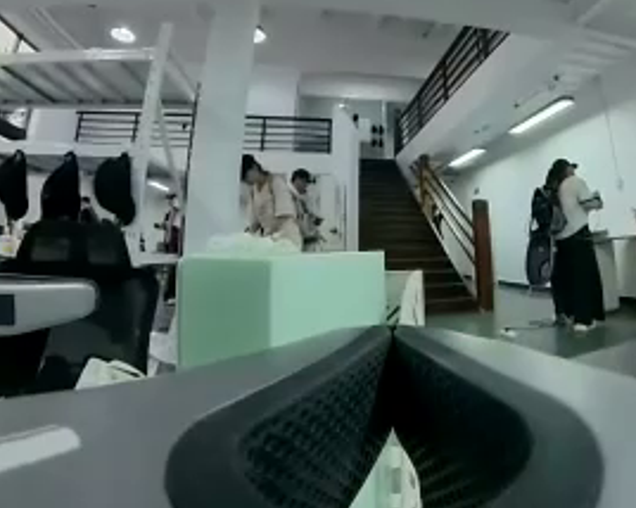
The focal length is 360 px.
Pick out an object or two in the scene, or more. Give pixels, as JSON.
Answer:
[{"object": "folder", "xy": [276, 300]}]

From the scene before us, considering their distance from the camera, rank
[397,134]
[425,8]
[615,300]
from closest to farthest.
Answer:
[425,8] < [615,300] < [397,134]

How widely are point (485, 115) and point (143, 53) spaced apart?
3.841m

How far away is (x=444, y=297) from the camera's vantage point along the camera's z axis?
13.740ft

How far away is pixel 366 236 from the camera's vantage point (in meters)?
4.281

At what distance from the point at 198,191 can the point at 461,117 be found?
3.233 m

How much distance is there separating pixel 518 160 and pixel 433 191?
131.9 centimetres

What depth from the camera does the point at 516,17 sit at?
1832mm

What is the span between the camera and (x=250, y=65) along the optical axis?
191.8 cm

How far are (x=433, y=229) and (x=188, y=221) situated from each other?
10.524 feet

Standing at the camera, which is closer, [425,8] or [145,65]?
[145,65]

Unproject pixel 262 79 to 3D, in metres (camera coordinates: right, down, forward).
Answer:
(-0.774, -2.131, 4.205)

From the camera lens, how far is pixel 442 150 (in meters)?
4.484

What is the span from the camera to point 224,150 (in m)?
1.897

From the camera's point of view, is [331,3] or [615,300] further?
[615,300]

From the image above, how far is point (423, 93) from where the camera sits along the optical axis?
4341 millimetres

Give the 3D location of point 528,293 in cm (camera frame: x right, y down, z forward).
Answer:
(278.3, 66.4, 448.4)

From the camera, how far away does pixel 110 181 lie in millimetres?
1283
